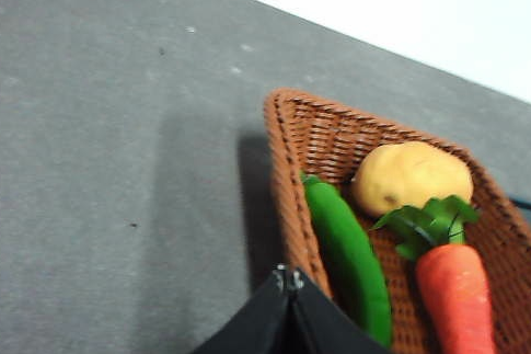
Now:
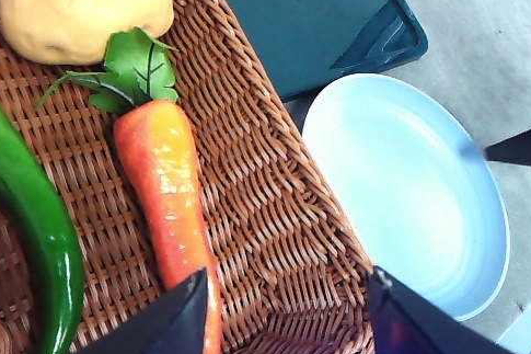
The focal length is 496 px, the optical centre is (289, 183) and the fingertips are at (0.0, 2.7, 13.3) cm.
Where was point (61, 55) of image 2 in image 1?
[391, 205]
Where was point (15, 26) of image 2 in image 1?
[370, 179]
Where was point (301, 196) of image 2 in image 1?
out of view
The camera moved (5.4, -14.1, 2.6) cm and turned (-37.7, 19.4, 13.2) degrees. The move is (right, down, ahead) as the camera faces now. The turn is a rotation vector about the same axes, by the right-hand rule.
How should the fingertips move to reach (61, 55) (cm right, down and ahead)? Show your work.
Match in image 1: (391, 205)
Lens distortion: small
Without the rotation = (391, 205) rotated by (37.7, -19.4, -13.2) degrees = (177, -174)
Disparity in y = -174 - 55 = -229 px
Pixels from centre = -174 - 183 = -357 px
Depth = (focal length * move down - pixels from centre * move ahead) / disparity = (496 * (-14.1) - (-357) * 2.6) / (-229) = (-6993.6 - (-928.2)) / (-229) = -6065.4 / (-229) = 26.5 cm
Right of the camera = (x - centre x) * depth / focal length = (61 - 289) * 26.5 / 496 = -12.2 cm
Down from the camera = (y - centre y) * depth / focal length = (55 - 183) * 26.5 / 496 = -6.8 cm
From the fingertips = (right, down, depth) - fingertips = (-12.2, -6.8, 26.5) - (0.0, 2.7, 13.3) = (-12.2, -9.5, 13.2) cm
Between the fingers? no
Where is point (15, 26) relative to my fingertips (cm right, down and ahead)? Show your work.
Match in image 1: (370, 179)
Lens distortion: small
Without the rotation = (370, 179) rotated by (37.7, -19.4, -13.2) degrees = (142, -211)
Disparity in y = -211 - 26 = -237 px
Pixels from centre = -211 - 183 = -394 px
Depth = (focal length * move down - pixels from centre * move ahead) / disparity = (496 * (-14.1) - (-394) * 2.6) / (-237) = (-6993.6 - (-1024.4)) / (-237) = -5969.2 / (-237) = 25.2 cm
Right of the camera = (x - centre x) * depth / focal length = (15 - 289) * 25.2 / 496 = -13.9 cm
Down from the camera = (y - centre y) * depth / focal length = (26 - 183) * 25.2 / 496 = -8.0 cm
From the fingertips = (right, down, depth) - fingertips = (-13.9, -8.0, 25.2) - (0.0, 2.7, 13.3) = (-13.9, -10.7, 11.9) cm
Between the fingers? no
